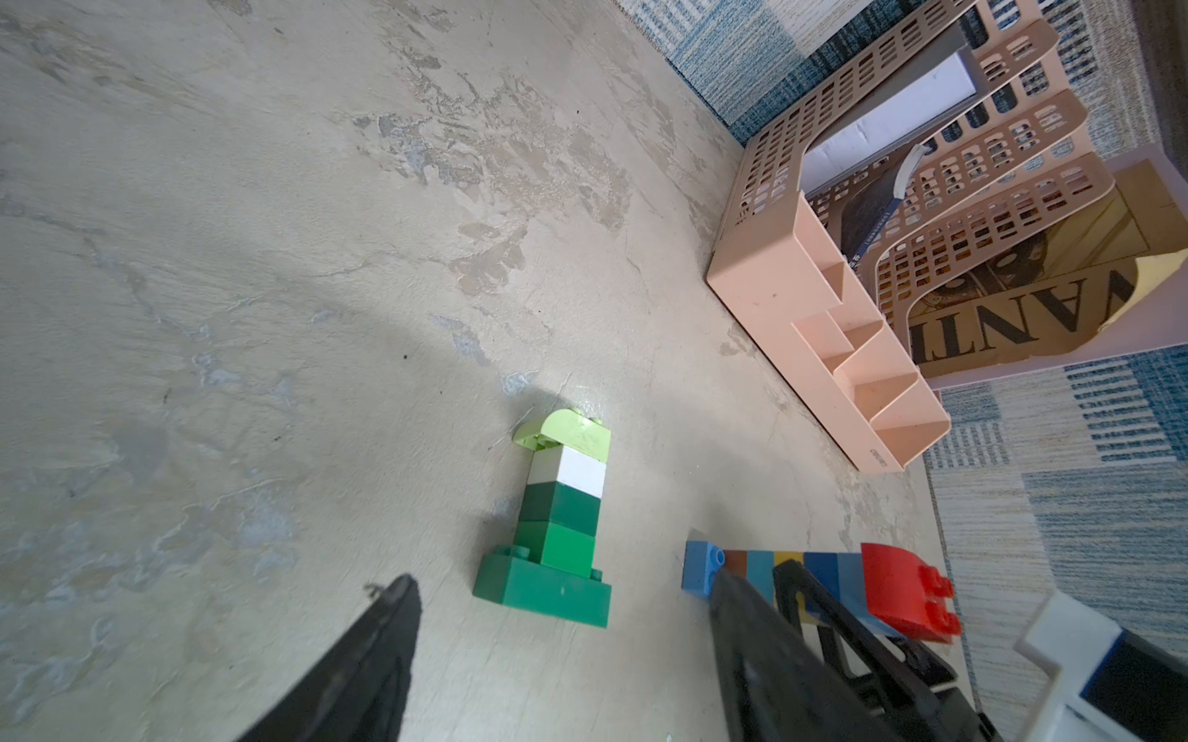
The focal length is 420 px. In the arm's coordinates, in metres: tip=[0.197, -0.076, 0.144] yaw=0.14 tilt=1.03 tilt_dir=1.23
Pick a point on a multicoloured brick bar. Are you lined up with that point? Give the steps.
Multicoloured brick bar: pixel (892, 588)
Going straight down, the gripper lands at: (403, 572)
Gap right in the image ≈ 0.191 m
Gap up in the image ≈ -0.009 m
Image right, in the arm's axes = (cos(yaw), sin(yaw)) = (cos(0.14), sin(0.14)) = (0.990, 0.140)
Image up, in the arm's axes = (-sin(yaw), cos(yaw)) = (-0.140, 0.990)
Move = gap right * image right + gap up * image up = 0.191 * (0.990, 0.140) + (-0.009) * (-0.140, 0.990) = (0.190, 0.018) m
New position = tip + move = (0.197, -0.076) + (0.190, 0.018) = (0.387, -0.058) m
Distance to move = sqrt(0.190^2 + 0.018^2) = 0.191 m
Lined up (within 0.02 m)? 0.191 >= 0.02, so no
